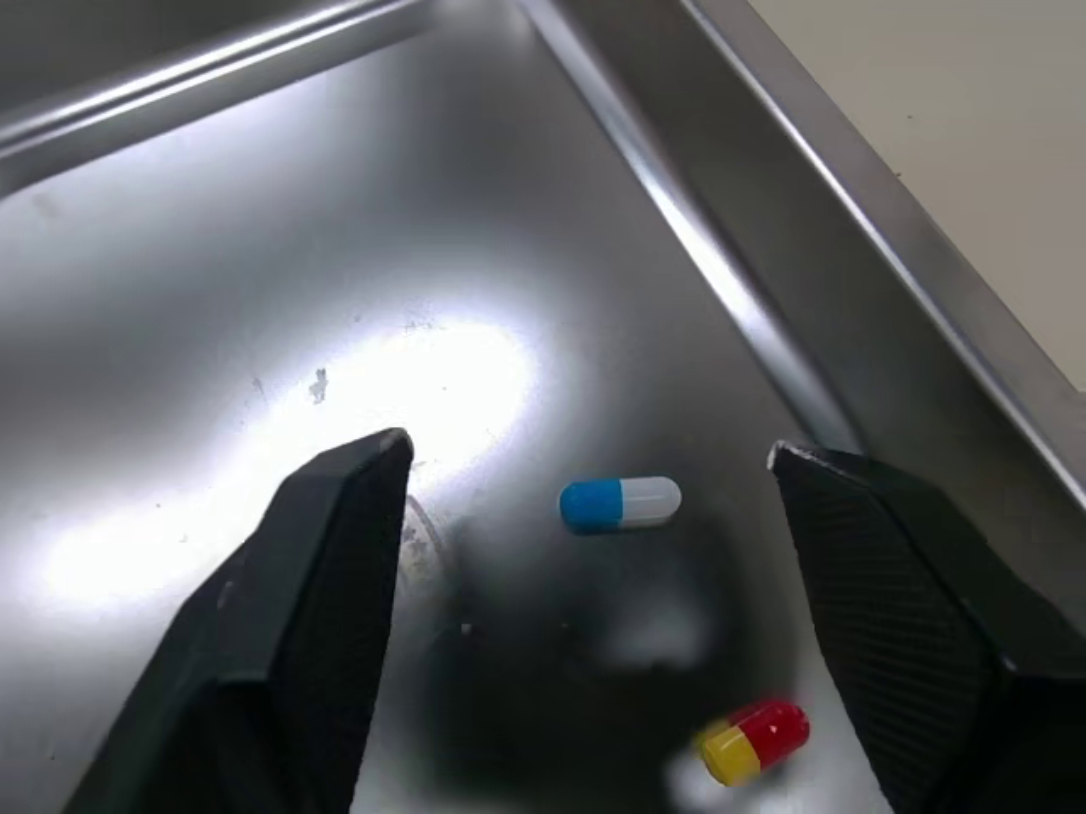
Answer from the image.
Hit the red-yellow capsule @ (750, 740) from its right side, as seen in the image: would it move toward the picture's middle? Yes.
Is the red-yellow capsule @ (750, 740) closest to the left or right edge of the photo? Right.
